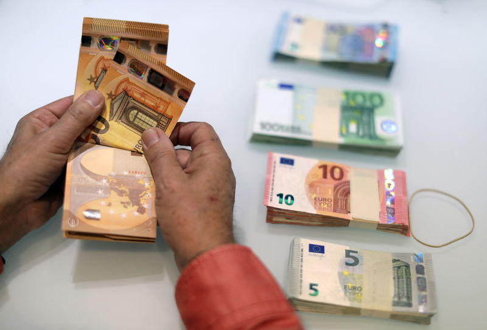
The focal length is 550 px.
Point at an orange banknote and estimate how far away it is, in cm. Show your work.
Pixel: (334, 195)
Endpoints: (266, 184), (406, 206)
Apparent size = √((406 − 266)² + (206 − 184)²) = 142 px
Real size ≈ 12.7 cm
Depth = focal length × real size / apparent size = 550 × 12.7 / 142 = 49.2 cm
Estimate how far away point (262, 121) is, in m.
0.523
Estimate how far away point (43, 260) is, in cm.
44.6
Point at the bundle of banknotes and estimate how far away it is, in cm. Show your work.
Pixel: (120, 127)
Endpoints: (104, 238), (135, 23)
Apparent size = √((135 − 104)² + (238 − 23)²) = 217 px
Real size ≈ 17.5 cm
Depth = focal length × real size / apparent size = 550 × 17.5 / 217 = 44.4 cm
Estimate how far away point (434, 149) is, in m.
0.544
